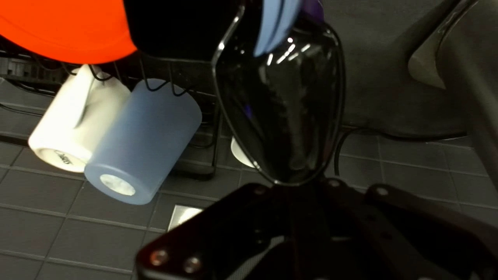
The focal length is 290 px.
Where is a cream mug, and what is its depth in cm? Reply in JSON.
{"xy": [74, 120], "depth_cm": 28.4}
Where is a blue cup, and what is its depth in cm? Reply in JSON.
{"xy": [144, 140], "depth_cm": 28.7}
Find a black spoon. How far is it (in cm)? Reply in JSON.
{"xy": [280, 117], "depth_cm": 11.5}
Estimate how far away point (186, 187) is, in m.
0.360
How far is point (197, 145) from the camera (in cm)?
38.8
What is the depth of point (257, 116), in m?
0.116
